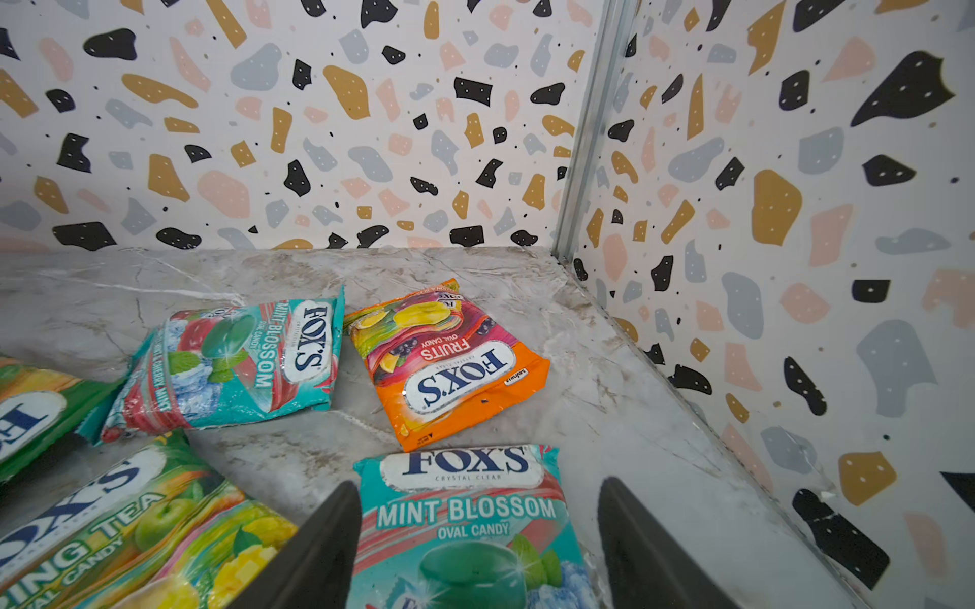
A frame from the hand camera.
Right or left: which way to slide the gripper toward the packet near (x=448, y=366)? left
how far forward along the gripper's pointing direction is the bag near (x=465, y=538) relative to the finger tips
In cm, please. about 4.3 cm
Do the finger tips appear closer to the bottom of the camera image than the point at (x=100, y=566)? no
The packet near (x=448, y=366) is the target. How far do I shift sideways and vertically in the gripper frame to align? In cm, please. 2.2 cm to the left and 7.7 cm down
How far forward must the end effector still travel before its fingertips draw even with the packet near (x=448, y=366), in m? about 0.159 m
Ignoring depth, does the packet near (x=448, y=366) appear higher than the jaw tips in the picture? yes
